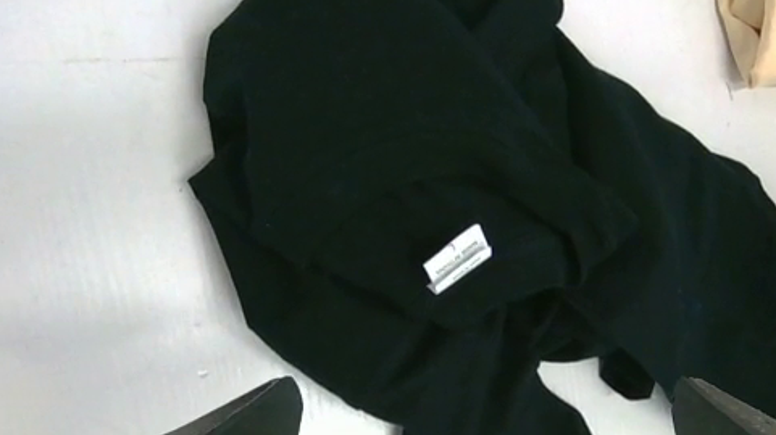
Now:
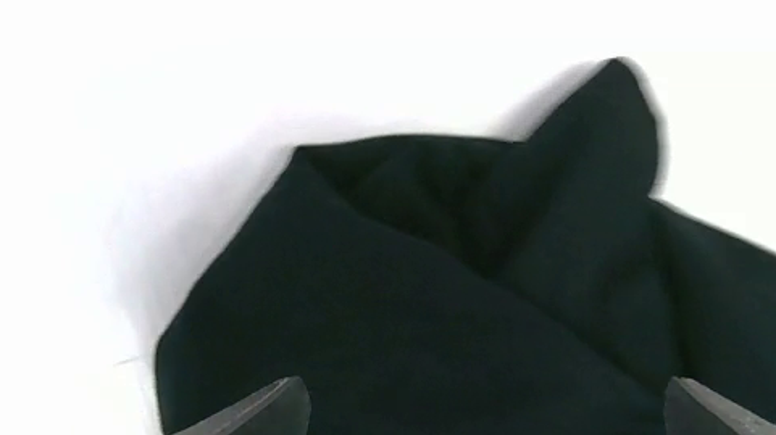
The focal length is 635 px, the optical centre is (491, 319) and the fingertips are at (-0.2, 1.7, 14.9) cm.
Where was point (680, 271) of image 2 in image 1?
[572, 75]
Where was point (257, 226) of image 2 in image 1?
out of view
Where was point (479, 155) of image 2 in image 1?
out of view
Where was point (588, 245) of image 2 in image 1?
[516, 45]
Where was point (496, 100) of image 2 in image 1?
out of view
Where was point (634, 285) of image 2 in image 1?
[545, 74]
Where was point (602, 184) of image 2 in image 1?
[527, 5]
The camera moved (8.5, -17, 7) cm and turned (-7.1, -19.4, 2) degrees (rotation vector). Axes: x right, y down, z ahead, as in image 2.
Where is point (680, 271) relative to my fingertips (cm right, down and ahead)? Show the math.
Same point in image 1: (572, 75)
Lens distortion: small
Without the rotation = (572, 75) rotated by (7.1, 19.4, -2) degrees = (811, -62)
Disparity in y = -62 - 271 = -333 px
Pixels from centre = -62 - 319 = -381 px
Depth = (focal length × move down - pixels from centre × move ahead) / disparity = (635 × (-17) - (-381) × 7) / (-333) = (-10795 - (-2667)) / (-333) = -8128 / (-333) = 24.4 cm
Right of the camera = (x - centre x) × depth / focal length = (680 - 491) × 24.4 / 635 = 7.3 cm
Down from the camera = (y - centre y) × depth / focal length = (271 - 319) × 24.4 / 635 = -1.8 cm
Offset = (right, down, depth) - fingertips = (7.3, -1.8, 24.4) - (-0.2, 1.7, 14.9) = (7.5, -3.5, 9.5) cm
If I closed now, would that point be between the fingertips? no
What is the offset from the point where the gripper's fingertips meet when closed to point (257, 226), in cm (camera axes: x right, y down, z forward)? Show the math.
Same point in image 1: out of view, so can't triangulate
Estimated depth ≈ 21.7 cm
Right of the camera = (x - centre x) × depth / focal length = (257 - 491) × 21.7 / 635 = -8.0 cm
Down from the camera = (y - centre y) × depth / focal length = (226 - 319) × 21.7 / 635 = -3.2 cm
Offset = (right, down, depth) - fingertips = (-8.0, -3.2, 21.7) - (-0.2, 1.7, 14.9) = (-7.8, -4.9, 6.8) cm
If I closed now, would that point be between the fingertips? no
